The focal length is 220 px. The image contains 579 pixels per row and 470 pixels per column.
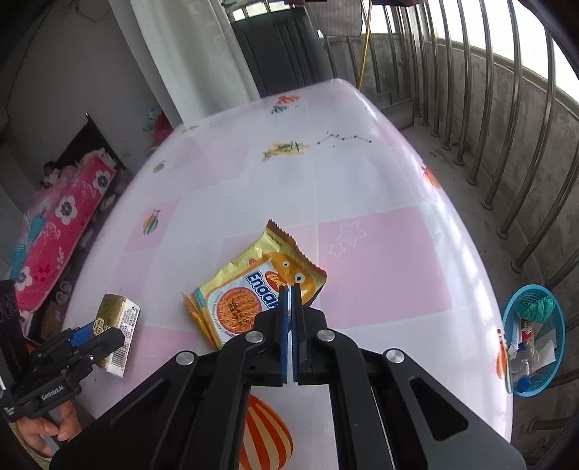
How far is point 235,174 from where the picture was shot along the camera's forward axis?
30.5 centimetres

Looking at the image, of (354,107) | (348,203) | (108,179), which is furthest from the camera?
(108,179)

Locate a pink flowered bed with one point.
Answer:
[58, 224]

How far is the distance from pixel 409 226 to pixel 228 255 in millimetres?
169

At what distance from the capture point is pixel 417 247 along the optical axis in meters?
0.157

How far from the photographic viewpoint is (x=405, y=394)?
4.5 centimetres

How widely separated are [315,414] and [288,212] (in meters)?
0.181

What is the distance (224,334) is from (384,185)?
0.652 ft

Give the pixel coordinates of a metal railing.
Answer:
(507,145)

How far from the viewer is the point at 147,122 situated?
119.7 centimetres

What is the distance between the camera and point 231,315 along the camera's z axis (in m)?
0.156

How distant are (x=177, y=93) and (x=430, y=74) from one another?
1.290 meters

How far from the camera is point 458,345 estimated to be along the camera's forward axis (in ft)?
0.335

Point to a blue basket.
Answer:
[534,340]

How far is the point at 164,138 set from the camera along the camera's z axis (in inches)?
45.38

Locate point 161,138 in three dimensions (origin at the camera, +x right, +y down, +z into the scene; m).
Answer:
(-0.807, -0.648, 1.173)

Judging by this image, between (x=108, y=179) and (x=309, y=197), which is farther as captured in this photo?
(x=108, y=179)

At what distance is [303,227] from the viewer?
205 mm

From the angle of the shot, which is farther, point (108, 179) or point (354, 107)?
point (108, 179)

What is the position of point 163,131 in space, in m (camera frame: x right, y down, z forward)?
(-0.795, -0.687, 1.157)
